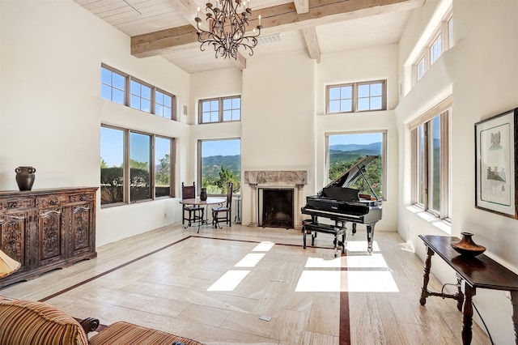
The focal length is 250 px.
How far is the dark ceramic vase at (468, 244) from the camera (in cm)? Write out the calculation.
Endpoints: (461, 233), (484, 252)
Real size ≈ 24.4 cm
Size in pixels = √((484 − 461)² + (252 − 233)²) = 30 px
Depth = focal length × real size ÷ size in pixels = 250 × 24.4 ÷ 30 = 203.3 cm
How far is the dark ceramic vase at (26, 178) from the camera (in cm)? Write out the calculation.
Endpoints: (25, 166), (25, 191)
Real size ≈ 32.9 cm
Size in pixels = 191 − 166 = 25 px
Depth = focal length × real size ÷ size in pixels = 250 × 32.9 ÷ 25 = 329.0 cm
